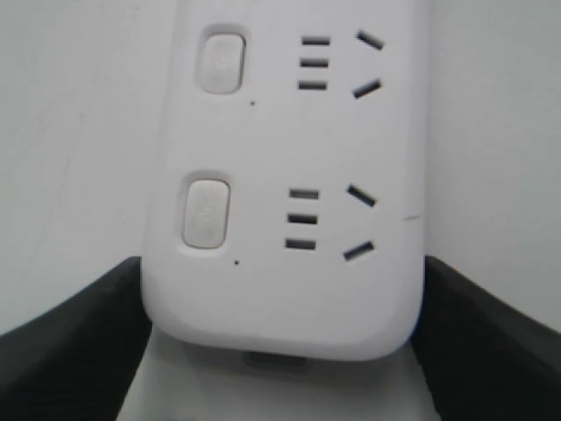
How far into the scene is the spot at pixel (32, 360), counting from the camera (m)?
~0.073 m
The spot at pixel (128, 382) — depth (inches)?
~4.4 in
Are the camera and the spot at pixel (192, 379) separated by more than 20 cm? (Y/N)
N
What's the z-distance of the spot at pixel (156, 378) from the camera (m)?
~0.132 m
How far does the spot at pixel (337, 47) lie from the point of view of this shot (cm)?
~11.6 cm
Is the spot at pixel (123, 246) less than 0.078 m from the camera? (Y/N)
N
